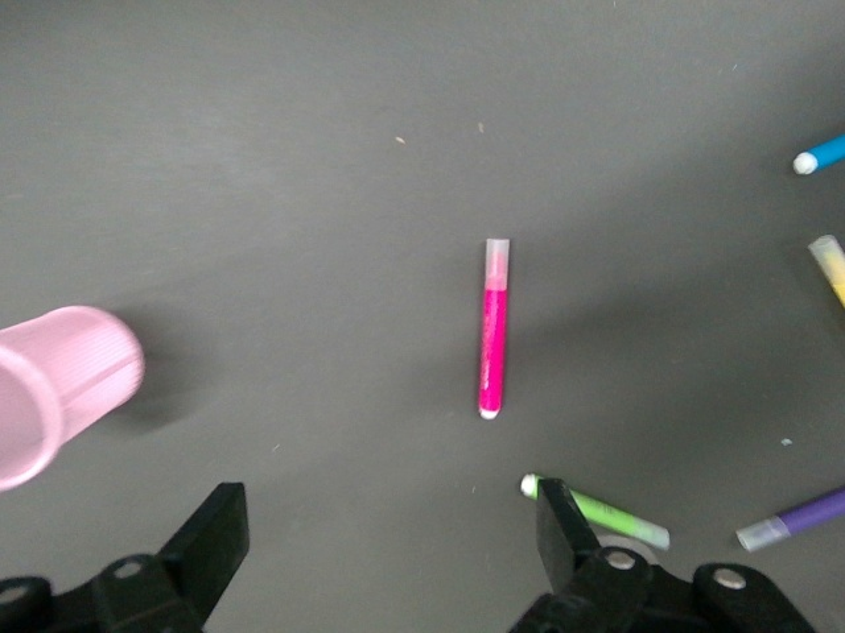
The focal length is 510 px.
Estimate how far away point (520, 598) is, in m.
0.44
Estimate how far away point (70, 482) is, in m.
0.40
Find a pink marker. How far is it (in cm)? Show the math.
Pixel: (494, 322)
Opposite edges: (489, 418), (498, 239)
Apparent size = √((498 - 489)² + (418 - 239)²) = 179 px
Real size ≈ 13.3 cm
Depth = focal length × real size / apparent size = 510 × 13.3 / 179 = 37.9 cm
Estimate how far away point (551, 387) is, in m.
0.39
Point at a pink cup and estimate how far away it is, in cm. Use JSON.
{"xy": [71, 363], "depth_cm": 30.8}
